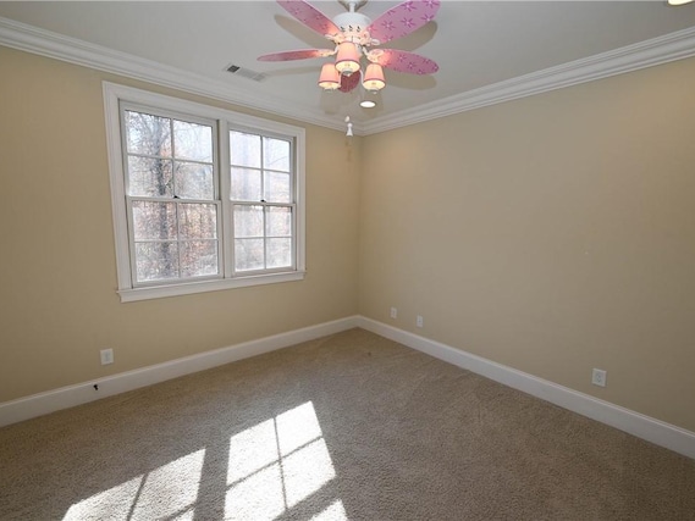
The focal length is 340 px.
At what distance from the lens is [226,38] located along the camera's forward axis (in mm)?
2167

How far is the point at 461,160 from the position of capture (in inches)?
122

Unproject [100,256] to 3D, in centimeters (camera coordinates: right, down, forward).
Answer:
(-180, -3, 253)

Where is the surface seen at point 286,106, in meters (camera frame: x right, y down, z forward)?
(-0.58, -1.48, 3.29)

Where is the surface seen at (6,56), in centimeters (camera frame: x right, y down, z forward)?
(-207, -124, 212)

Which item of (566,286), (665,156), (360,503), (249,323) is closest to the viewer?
(360,503)

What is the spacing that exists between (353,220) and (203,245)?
1.76 metres

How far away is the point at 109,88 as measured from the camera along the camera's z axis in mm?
2433

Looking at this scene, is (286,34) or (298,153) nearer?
(286,34)

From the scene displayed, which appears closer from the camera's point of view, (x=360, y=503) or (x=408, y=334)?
(x=360, y=503)

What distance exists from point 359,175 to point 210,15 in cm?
236

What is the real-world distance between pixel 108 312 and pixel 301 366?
1618 mm

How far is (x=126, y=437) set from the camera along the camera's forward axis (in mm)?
2192

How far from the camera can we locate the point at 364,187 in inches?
160

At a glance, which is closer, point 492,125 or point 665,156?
point 665,156

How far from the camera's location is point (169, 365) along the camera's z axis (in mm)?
2914

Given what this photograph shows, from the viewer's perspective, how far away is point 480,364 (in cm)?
308

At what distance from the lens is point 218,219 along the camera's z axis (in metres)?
3.07

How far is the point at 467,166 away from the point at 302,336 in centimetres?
243

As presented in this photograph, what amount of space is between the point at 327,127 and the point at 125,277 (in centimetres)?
242

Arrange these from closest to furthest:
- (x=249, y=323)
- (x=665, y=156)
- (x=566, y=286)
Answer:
(x=665, y=156), (x=566, y=286), (x=249, y=323)

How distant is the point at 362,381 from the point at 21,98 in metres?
3.10

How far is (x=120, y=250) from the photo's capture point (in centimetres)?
259
